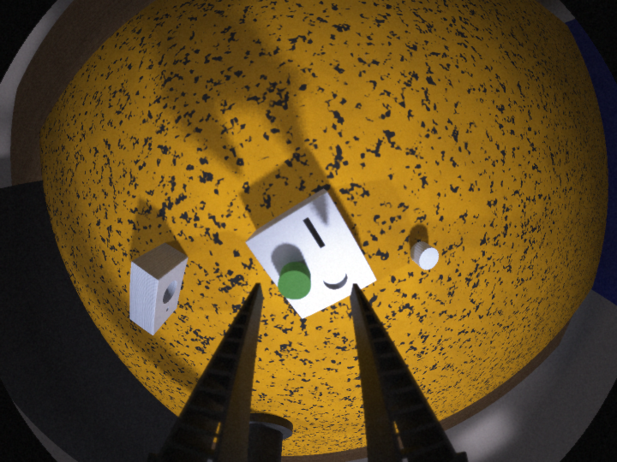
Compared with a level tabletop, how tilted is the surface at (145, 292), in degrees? 0
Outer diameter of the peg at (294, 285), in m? 0.021
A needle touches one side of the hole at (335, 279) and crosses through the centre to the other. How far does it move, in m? 0.018
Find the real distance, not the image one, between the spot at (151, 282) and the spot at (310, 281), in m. 0.122
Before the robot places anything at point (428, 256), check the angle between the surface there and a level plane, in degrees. 0
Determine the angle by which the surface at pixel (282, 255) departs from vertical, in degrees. 90
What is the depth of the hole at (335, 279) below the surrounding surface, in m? 0.004
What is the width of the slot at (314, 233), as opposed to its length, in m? 0.004
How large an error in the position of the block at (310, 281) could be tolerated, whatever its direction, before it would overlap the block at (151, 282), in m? 0.074
